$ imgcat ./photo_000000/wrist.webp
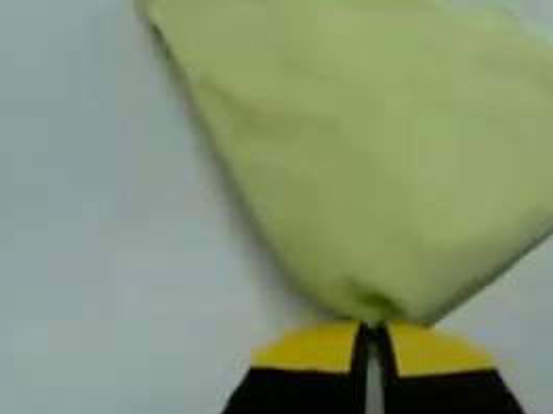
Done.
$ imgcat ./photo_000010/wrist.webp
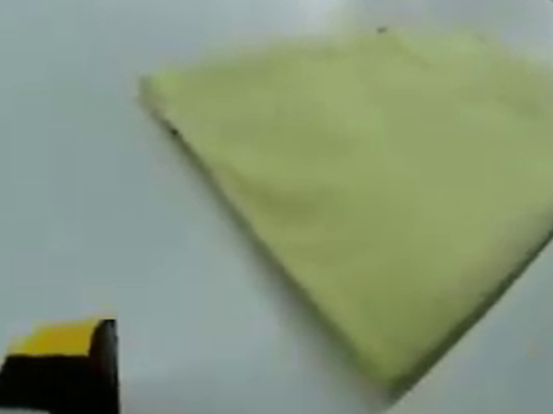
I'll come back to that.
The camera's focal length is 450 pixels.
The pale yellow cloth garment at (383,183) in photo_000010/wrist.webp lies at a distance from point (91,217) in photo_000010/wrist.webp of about 150 millimeters.
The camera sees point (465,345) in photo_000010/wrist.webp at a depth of 175 millimeters.
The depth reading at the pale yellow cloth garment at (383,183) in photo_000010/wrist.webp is 232 millimeters.
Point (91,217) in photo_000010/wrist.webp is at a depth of 195 millimeters.
